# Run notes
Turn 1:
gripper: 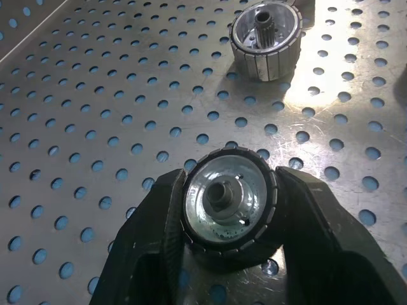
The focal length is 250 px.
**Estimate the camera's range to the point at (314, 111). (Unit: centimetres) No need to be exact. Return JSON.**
{"result_cm": 13}

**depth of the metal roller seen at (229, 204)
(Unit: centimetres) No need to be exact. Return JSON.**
{"result_cm": 9}

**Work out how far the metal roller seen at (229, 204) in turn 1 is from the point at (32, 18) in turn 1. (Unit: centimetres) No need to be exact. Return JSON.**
{"result_cm": 23}

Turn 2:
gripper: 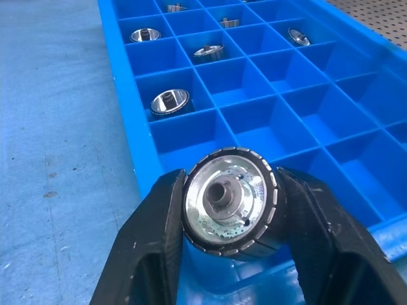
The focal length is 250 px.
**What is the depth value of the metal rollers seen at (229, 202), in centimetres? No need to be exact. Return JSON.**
{"result_cm": 9}

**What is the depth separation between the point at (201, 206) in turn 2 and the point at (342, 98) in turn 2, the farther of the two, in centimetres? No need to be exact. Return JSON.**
{"result_cm": 11}

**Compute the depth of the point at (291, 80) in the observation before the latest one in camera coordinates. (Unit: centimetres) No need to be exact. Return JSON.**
{"result_cm": 15}

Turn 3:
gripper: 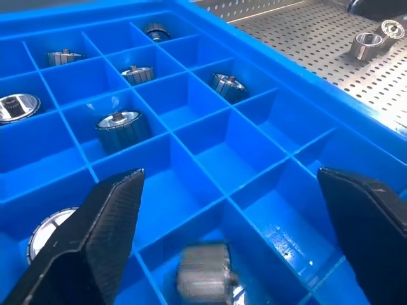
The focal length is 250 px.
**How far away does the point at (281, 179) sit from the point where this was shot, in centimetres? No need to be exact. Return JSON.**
{"result_cm": 17}

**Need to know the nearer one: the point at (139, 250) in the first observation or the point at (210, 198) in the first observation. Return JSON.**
{"result": "point at (139, 250) in the first observation"}

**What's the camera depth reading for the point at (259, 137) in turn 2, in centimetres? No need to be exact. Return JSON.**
{"result_cm": 21}

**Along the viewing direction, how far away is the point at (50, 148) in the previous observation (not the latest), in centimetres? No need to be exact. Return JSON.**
{"result_cm": 22}

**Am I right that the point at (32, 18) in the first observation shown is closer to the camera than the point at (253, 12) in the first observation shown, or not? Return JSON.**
{"result": false}

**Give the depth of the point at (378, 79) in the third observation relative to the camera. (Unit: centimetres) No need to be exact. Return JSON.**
{"result_cm": 35}

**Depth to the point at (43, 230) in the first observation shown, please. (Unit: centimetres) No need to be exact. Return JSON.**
{"result_cm": 12}

